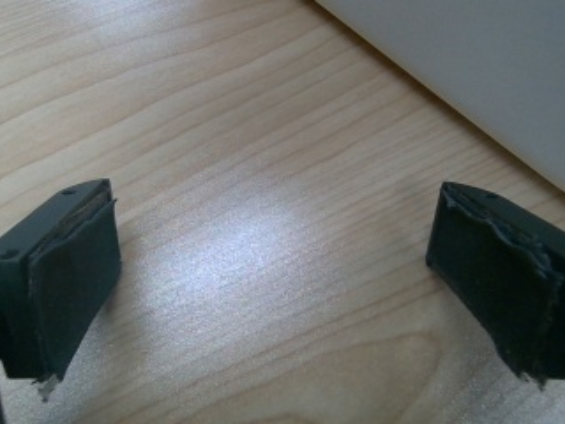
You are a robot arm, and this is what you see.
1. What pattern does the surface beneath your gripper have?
Light wood grain
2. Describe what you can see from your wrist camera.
Two dark gripper fingers with ragged edges reach in from the left and right, with nothing held between them. Below them is a shiny surface with light reflecting off it, and a plain grey-white area with a straight edge fills the upper right corner.
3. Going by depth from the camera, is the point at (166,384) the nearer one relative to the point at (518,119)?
yep
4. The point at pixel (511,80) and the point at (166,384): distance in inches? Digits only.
4.9
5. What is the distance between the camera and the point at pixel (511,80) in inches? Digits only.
4.4
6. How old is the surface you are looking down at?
I can't tell its age from this photo.
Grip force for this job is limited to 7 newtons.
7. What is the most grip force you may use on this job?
I may use at most 7 newtons of grip force.
